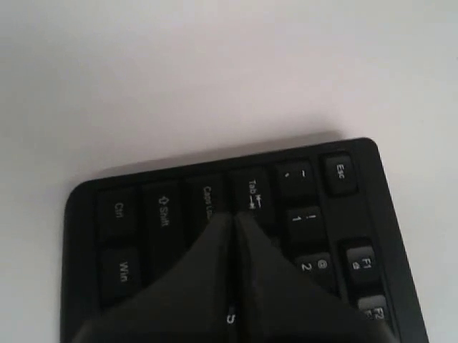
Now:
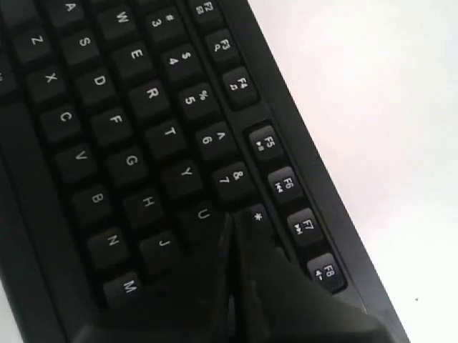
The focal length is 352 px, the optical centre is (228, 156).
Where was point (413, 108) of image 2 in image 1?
out of view
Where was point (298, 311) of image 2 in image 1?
on the gripper
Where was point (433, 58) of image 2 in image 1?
out of view
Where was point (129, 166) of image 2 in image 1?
out of view
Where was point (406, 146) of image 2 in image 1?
out of view
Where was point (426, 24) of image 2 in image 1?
out of view
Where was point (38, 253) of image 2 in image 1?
out of view
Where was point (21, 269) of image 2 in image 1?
out of view
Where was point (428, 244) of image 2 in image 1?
out of view
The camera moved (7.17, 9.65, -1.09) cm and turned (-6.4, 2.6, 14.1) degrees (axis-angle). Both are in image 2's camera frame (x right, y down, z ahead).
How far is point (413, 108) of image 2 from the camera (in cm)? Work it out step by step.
In image 1: out of view, so can't triangulate
Estimated depth ≈ 17.2 cm
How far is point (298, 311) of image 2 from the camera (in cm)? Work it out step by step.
In image 1: it moves with the camera, so can't triangulate
Estimated depth ≈ 5.9 cm
